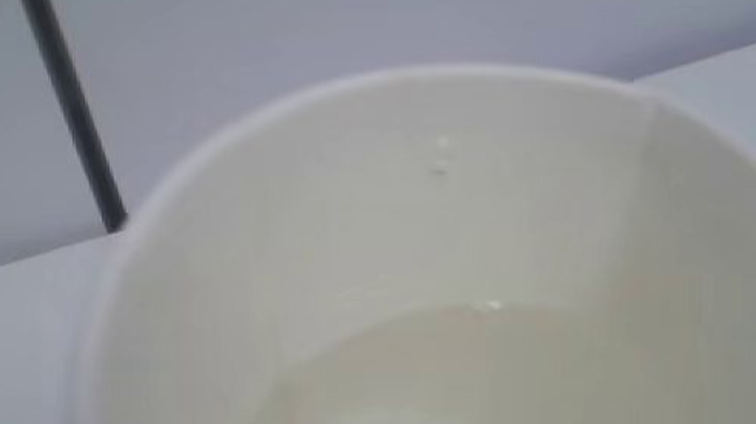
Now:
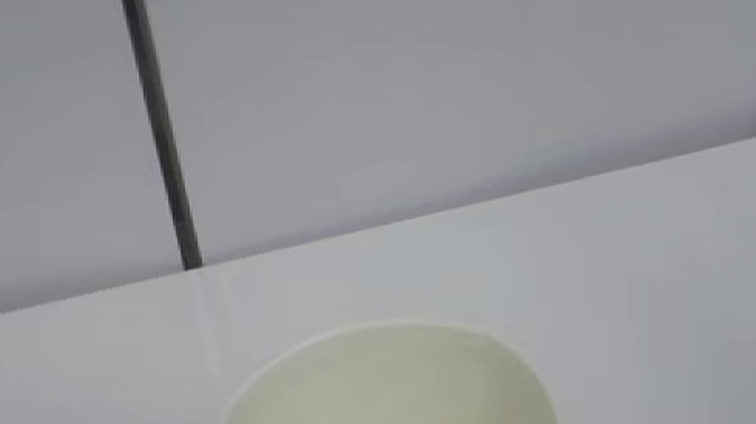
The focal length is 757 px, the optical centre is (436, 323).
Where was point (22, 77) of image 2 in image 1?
out of view
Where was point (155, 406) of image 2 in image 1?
[71, 408]
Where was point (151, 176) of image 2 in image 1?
[49, 110]
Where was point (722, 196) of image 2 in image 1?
[753, 102]
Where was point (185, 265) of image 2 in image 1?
[109, 226]
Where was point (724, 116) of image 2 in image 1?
[740, 12]
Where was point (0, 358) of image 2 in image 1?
out of view
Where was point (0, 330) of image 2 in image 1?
out of view
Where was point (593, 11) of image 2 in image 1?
out of view
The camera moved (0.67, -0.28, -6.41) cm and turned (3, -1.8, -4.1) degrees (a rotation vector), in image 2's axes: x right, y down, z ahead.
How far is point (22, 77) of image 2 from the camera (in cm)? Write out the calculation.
In image 1: out of view, so can't triangulate
Depth ≈ 27.9 cm
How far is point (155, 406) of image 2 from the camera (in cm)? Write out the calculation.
In image 1: (71, 408)
Lens distortion: small
Corrected for the turn = (71, 408) rotated by (-3, 1.8, 4.1) degrees = (91, 421)
Shift in x = 91 - 155 = -64 px
Pixels from centre = 91 - 436 = -345 px
Depth = (focal length * move right - pixels from centre * move ahead) / shift = (757 * 0.67 - (-345) * (-6.41)) / (-64) = (507.19 - 2211.45) / (-64) = -1704.26 / (-64) = 26.6 cm
